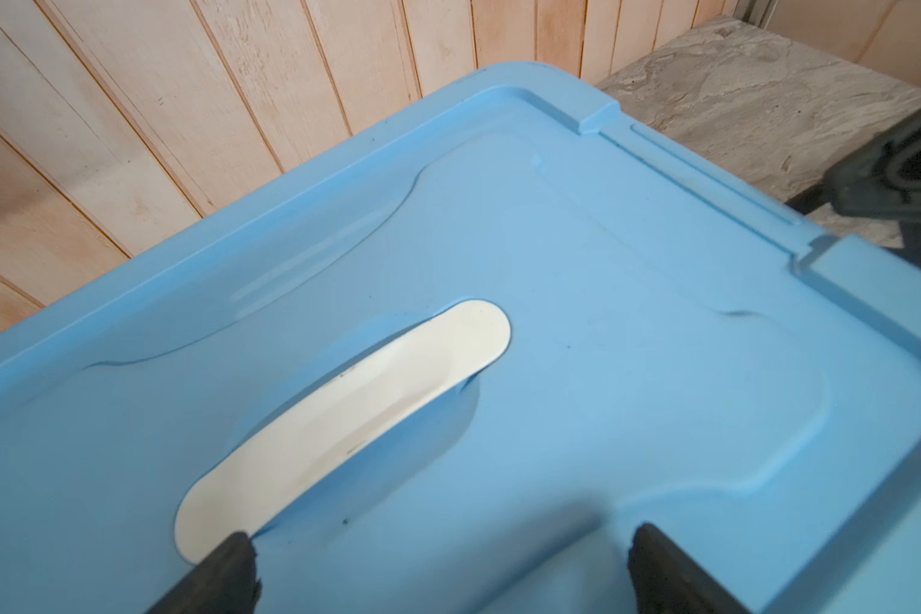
Which side edge of the image is the white handle not close to, right or left?
Answer: right
If crop_x is updated from the white handle's center x to the lid's center x, does the crop move toward the left or right?
Answer: right
In a per-half count of items, which half's total, left or right, does the lid add to?
Answer: right
